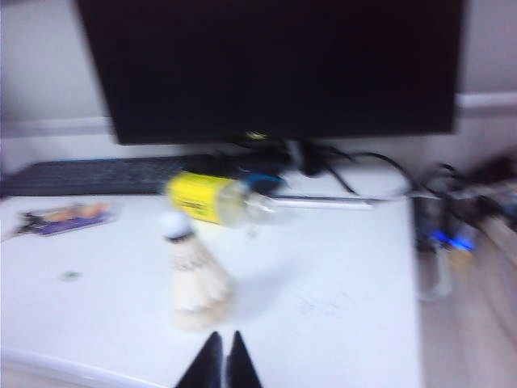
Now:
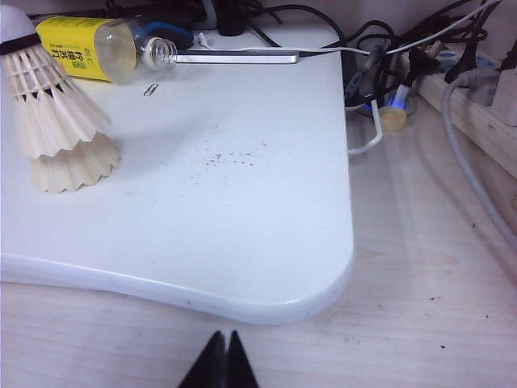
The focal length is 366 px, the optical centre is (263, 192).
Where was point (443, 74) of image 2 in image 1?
[507, 220]
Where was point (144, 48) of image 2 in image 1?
[249, 202]
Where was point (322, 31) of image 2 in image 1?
[391, 172]
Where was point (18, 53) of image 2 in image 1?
[182, 242]
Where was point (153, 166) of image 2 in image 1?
[259, 311]
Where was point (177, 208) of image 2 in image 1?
[279, 353]
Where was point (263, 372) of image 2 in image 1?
out of view
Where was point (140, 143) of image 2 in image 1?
[248, 287]
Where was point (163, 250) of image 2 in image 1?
out of view
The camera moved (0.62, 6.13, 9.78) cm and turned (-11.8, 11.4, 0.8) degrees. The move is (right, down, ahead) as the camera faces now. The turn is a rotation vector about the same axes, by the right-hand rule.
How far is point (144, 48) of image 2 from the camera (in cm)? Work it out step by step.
Same point in image 1: (249, 202)
Lens distortion: small
With the camera's turn undone = (249, 202) rotated by (11.8, -11.4, -0.8) degrees = (173, 126)
Shift in y = 126 − 48 = 78 px
Pixels from centre = 126 − 192 = -66 px
Depth = (focal length × move down − pixels from centre × move ahead) ÷ shift = (366 × 6.13 − (-66) × 9.78) ÷ 78 = (2243.58 − (-645.48)) ÷ 78 = 2889.06 ÷ 78 = 37.0 cm
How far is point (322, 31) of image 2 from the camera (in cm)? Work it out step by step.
Same point in image 1: (391, 172)
Lens distortion: small
With the camera's turn undone = (391, 172) rotated by (11.8, -11.4, -0.8) degrees = (315, 96)
Shift in y = 96 − 31 = 65 px
Pixels from centre = 96 − 192 = -96 px
Depth = (focal length × move down − pixels from centre × move ahead) ÷ shift = (366 × 6.13 − (-96) × 9.78) ÷ 65 = (2243.58 − (-938.88)) ÷ 65 = 3182.46 ÷ 65 = 49.0 cm
